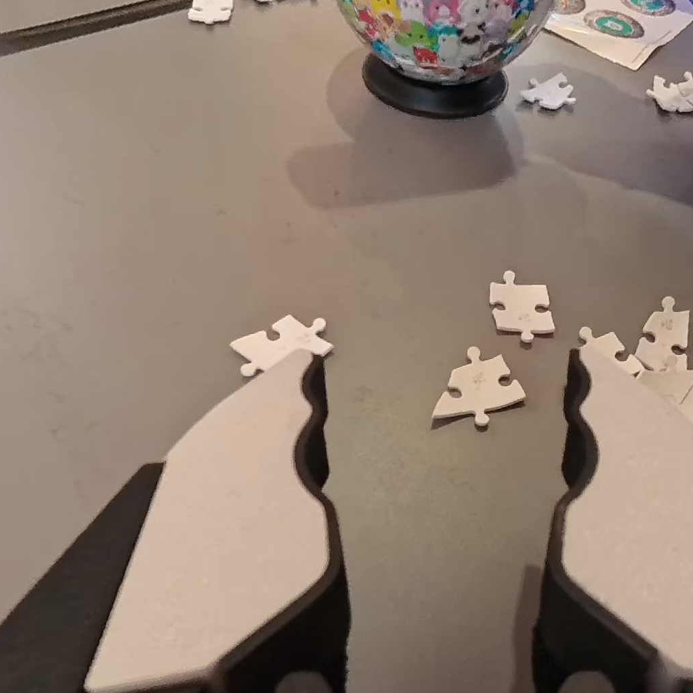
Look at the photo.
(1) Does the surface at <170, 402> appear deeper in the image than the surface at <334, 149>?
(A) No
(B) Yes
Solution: A
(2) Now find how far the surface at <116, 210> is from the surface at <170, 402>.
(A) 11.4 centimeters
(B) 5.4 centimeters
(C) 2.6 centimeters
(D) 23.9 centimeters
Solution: A
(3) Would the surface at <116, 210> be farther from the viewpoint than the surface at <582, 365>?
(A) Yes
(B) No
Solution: A
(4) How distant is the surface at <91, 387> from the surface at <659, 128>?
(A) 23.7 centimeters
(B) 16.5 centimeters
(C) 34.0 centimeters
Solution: C
